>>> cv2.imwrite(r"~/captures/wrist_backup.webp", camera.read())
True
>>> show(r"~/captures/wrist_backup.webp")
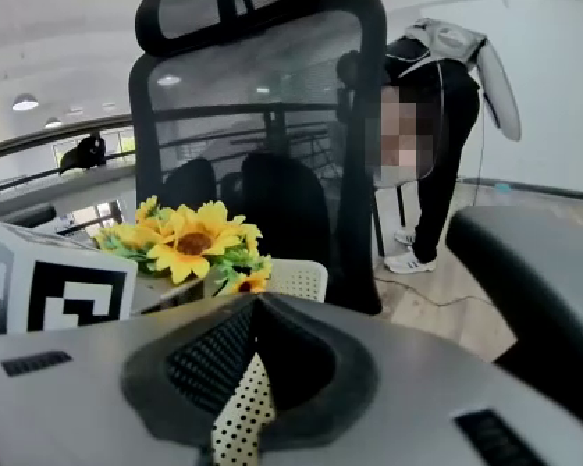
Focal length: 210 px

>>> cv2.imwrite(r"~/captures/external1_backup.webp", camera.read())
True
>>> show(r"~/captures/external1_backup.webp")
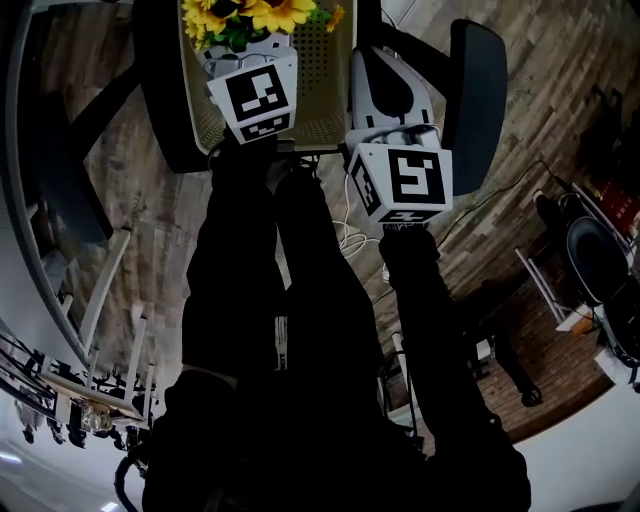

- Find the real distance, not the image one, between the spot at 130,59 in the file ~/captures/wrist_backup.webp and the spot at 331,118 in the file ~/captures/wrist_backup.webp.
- About 639.0 centimeters
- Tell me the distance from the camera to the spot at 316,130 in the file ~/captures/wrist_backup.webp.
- About 25.8 centimeters
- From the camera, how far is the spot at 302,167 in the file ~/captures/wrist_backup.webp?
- About 27.9 centimeters
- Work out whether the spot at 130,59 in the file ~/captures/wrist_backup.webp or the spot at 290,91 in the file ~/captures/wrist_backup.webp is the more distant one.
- The spot at 130,59 in the file ~/captures/wrist_backup.webp
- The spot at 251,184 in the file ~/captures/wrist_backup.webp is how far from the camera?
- About 30.1 centimeters
